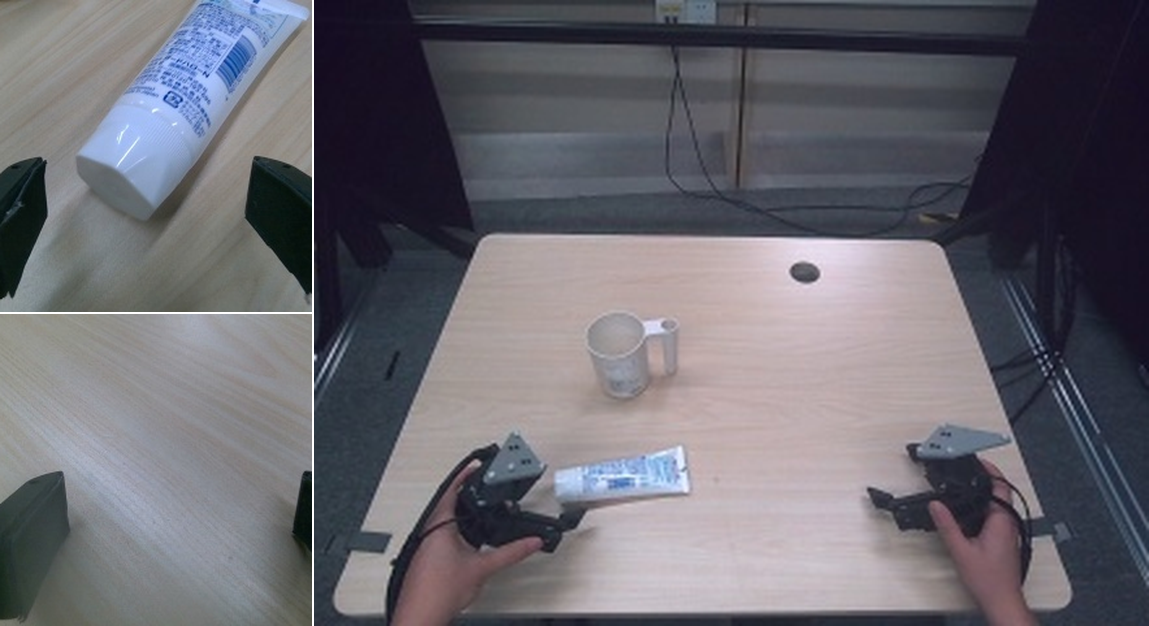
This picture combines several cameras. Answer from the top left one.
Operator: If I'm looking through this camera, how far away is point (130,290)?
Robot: 0.110 m
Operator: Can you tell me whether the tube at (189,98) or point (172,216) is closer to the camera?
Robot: the tube at (189,98)
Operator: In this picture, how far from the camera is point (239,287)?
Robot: 0.117 m
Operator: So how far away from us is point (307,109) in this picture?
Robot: 0.155 m
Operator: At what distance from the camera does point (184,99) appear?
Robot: 0.103 m
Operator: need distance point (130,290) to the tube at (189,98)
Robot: 0.077 m
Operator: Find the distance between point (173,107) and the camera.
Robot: 0.101 m
